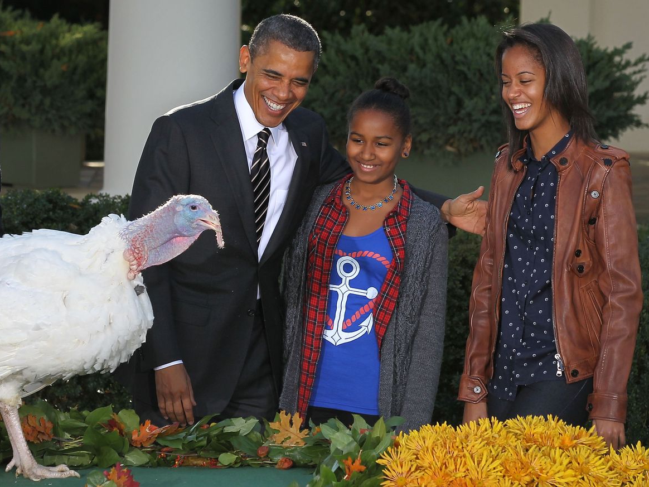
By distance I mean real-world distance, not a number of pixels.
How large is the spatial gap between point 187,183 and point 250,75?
533 mm

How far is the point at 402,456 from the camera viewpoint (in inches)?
172

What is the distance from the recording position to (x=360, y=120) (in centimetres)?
742

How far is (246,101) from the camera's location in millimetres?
7164

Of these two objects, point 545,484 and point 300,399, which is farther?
point 300,399

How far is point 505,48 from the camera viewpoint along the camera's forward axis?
631 centimetres

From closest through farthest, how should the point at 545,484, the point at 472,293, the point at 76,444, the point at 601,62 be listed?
the point at 545,484 < the point at 76,444 < the point at 472,293 < the point at 601,62

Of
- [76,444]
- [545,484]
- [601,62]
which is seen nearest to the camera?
[545,484]

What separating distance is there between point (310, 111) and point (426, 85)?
7496 mm

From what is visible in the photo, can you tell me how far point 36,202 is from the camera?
11179mm

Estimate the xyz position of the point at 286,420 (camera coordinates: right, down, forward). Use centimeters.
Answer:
(-12, 57, 565)

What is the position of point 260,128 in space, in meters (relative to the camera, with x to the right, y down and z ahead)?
(-0.26, -0.47, 7.12)

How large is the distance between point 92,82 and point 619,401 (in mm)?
17777

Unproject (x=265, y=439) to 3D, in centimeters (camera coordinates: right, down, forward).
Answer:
(-19, 63, 566)

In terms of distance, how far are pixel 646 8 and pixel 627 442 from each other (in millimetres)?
18576

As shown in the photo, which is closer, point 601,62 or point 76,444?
point 76,444

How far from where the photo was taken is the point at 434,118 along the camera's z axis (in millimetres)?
15750

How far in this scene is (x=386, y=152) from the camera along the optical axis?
24.1 ft

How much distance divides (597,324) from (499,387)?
0.50 meters

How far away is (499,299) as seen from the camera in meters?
6.34

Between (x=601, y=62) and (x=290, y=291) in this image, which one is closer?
(x=290, y=291)

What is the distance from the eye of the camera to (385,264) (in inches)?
282

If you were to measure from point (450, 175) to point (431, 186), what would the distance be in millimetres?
327
